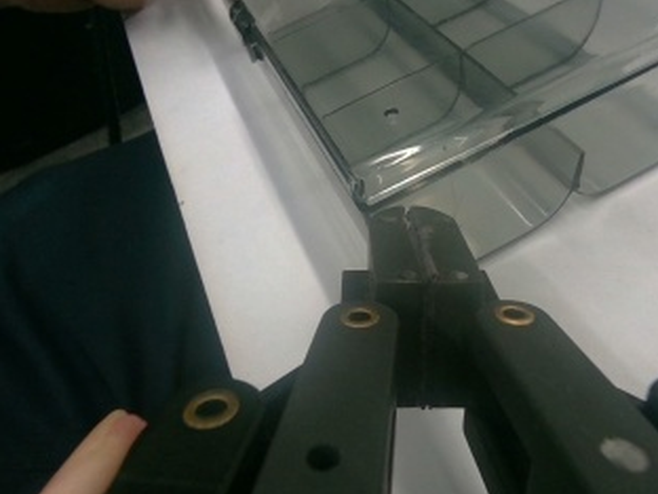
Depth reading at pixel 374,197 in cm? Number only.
9.7

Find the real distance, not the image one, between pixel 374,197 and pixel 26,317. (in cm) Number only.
28.2

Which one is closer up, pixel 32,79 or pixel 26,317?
pixel 26,317

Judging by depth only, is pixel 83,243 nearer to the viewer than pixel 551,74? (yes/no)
no

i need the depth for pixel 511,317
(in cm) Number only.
7.1

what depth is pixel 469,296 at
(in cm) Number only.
7.7

